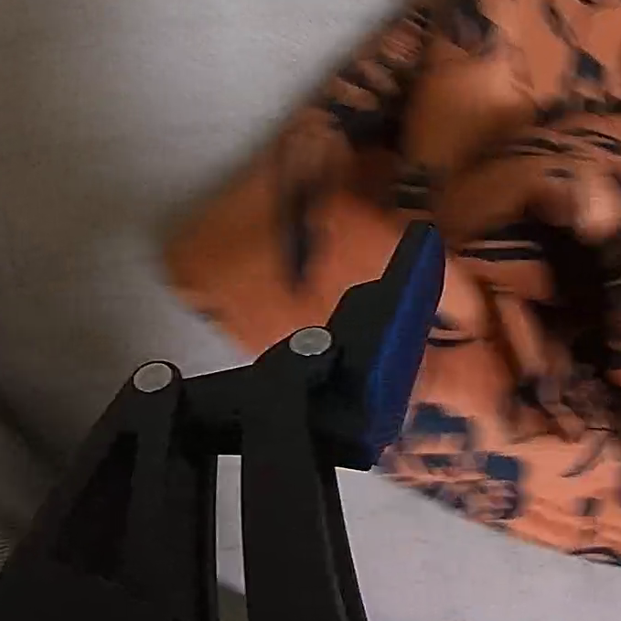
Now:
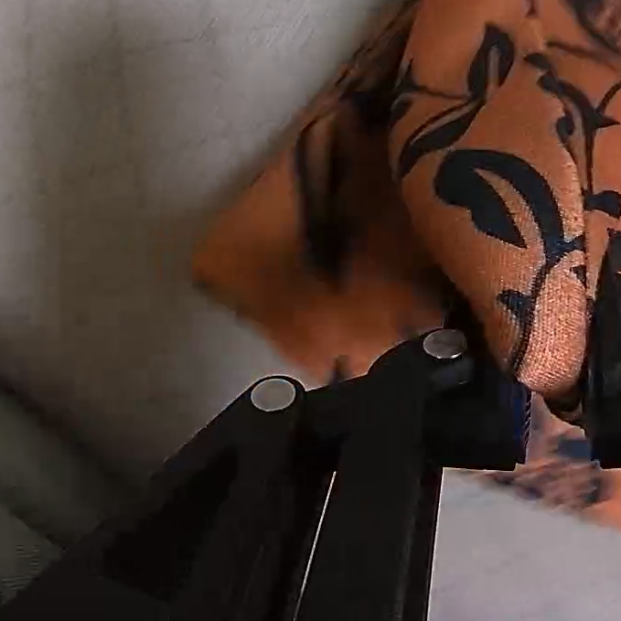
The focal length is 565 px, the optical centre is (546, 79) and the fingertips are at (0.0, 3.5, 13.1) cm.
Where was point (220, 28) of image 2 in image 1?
[220, 21]
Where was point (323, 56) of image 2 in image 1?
[315, 58]
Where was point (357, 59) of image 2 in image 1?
[350, 65]
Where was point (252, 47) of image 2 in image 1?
[249, 43]
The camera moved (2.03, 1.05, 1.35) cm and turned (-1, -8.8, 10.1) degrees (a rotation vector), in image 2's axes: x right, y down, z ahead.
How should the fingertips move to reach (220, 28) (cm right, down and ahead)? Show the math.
Same point in image 1: (220, 21)
Lens distortion: noticeable, but triangulation still works here
Corrected for the turn = (220, 21) rotated by (1, 8.8, -10.1) degrees = (321, 62)
Parallax in x = 321 - 220 = 101 px
Pixels from centre = 321 - 546 = -225 px
Depth = (focal length · move right - pixels from centre · move ahead) / parallax = (565 · 2.03 - (-225) · 1.35) / 101 = (1146.95 - (-303.75)) / 101 = 1450.7 / 101 = 14.4 cm
Right of the camera ≈ -9.5 cm
Down from the camera ≈ -1.5 cm
From the fingertips = (right, down, depth) - fingertips = (-9.5, -1.5, 14.4) - (0.0, 3.5, 13.1) = (-9.5, -5.0, 1.3) cm
Would closing now pinch that exact spot? no
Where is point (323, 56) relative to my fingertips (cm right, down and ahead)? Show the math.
Same point in image 1: (315, 58)
Lens distortion: noticeable, but triangulation still works here
Corrected for the turn = (315, 58) rotated by (1, 8.8, -10.1) degrees = (410, 81)
Parallax in x = 410 - 323 = 87 px
Pixels from centre = 410 - 546 = -136 px
Depth = (focal length · move right - pixels from centre · move ahead) / parallax = (565 · 2.03 - (-136) · 1.35) / 87 = (1146.95 - (-183.6)) / 87 = 1330.55 / 87 = 15.3 cm
Right of the camera ≈ -6.4 cm
Down from the camera ≈ -0.7 cm
From the fingertips = (right, down, depth) - fingertips = (-6.4, -0.7, 15.3) - (0.0, 3.5, 13.1) = (-6.4, -4.2, 2.2) cm
Would closing now pinch that exact spot? no
